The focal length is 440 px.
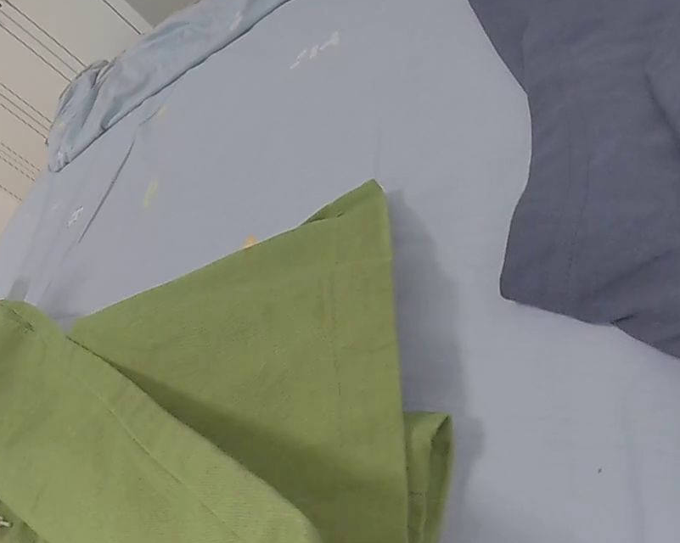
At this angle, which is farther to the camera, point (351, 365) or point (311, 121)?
point (311, 121)

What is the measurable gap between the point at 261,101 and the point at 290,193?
0.162 m

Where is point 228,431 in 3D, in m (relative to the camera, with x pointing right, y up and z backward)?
(-0.038, -0.054, -0.142)

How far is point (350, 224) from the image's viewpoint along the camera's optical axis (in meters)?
0.187

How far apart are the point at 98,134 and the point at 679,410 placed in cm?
97.0

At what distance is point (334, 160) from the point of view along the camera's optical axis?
0.256m

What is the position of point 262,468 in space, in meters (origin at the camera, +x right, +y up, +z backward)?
(-0.024, -0.062, -0.129)

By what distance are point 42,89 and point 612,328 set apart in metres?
1.924

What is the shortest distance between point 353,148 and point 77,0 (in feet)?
4.620

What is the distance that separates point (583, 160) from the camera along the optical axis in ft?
0.511

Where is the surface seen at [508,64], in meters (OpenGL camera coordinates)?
(0.088, 0.111, -0.225)

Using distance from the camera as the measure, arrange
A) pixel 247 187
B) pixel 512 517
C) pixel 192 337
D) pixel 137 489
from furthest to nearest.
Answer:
pixel 247 187
pixel 192 337
pixel 137 489
pixel 512 517

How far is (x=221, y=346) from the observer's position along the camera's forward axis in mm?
164

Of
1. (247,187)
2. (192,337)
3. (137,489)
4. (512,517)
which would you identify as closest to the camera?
(512,517)

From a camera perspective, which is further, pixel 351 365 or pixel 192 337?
pixel 192 337

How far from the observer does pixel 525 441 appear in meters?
0.113

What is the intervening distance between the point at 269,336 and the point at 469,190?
0.102 m

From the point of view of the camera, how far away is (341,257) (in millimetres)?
171

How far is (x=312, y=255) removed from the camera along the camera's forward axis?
0.179m

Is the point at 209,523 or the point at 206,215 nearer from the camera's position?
the point at 209,523

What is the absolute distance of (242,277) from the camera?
190 millimetres

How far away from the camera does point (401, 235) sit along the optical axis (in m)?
0.190

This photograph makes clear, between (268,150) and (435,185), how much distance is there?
152 millimetres
